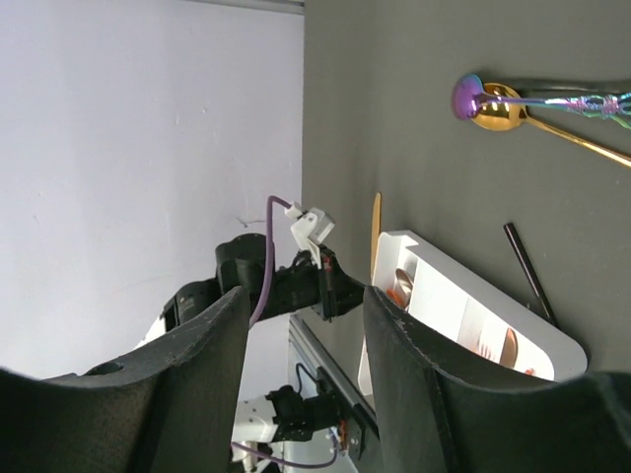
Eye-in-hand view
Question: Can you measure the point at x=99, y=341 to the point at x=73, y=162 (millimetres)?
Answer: distance from the point at x=99, y=341 to the point at x=73, y=162 is roughly 397 millimeters

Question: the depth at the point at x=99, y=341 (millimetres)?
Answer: The point at x=99, y=341 sits 858 millimeters from the camera.

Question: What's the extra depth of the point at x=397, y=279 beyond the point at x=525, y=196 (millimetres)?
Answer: Relative to the camera, the point at x=397, y=279 is deeper than the point at x=525, y=196 by 172 millimeters.

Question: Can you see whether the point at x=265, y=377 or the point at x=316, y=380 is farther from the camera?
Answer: Out of the point at x=265, y=377 and the point at x=316, y=380, the one further from the camera is the point at x=265, y=377.

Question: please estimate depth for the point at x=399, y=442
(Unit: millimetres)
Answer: The camera is separated from the point at x=399, y=442 by 88 millimeters.

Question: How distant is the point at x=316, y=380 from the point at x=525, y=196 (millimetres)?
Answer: From the point at x=525, y=196 to the point at x=316, y=380 it is 616 millimeters.

